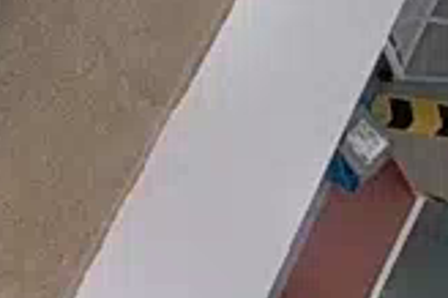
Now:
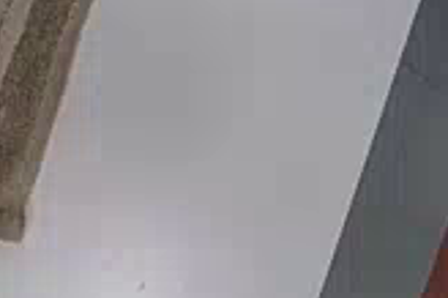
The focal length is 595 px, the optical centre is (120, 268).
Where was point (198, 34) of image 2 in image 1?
[176, 240]
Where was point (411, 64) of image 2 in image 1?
hidden
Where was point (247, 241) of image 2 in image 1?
out of view
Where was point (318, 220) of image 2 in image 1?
out of view
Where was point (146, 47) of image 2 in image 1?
[146, 249]
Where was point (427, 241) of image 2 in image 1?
out of view
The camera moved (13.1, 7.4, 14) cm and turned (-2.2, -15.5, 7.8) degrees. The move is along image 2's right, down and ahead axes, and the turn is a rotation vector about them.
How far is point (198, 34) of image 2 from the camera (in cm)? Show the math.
Same point in image 1: (176, 240)
Lens distortion: small
With the camera's turn undone = (176, 240) rotated by (2.2, 15.5, -7.8) degrees = (340, 195)
Disparity in y = 195 - 34 = 161 px
Pixels from centre = 195 - 268 = -73 px
Depth = (focal length * move down - pixels from centre * move ahead) / disparity = (595 * 7.4 - (-73) * 14) / 161 = (4403 - (-1022)) / 161 = 5425 / 161 = 33.7 cm
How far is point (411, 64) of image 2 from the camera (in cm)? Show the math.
Same point in image 1: hidden, so can't triangulate
Estimated depth: about 168.1 cm
